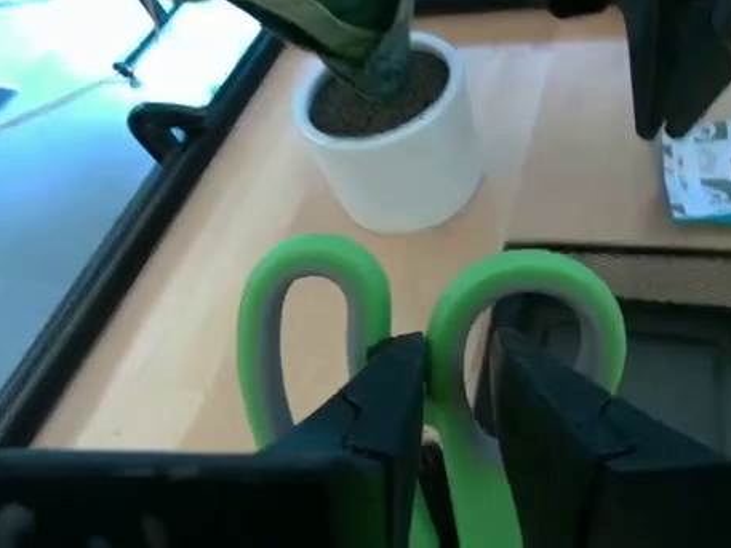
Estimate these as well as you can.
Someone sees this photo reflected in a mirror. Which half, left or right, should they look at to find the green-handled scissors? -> Left
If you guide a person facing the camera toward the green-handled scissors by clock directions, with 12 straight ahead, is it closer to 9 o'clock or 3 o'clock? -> 9 o'clock
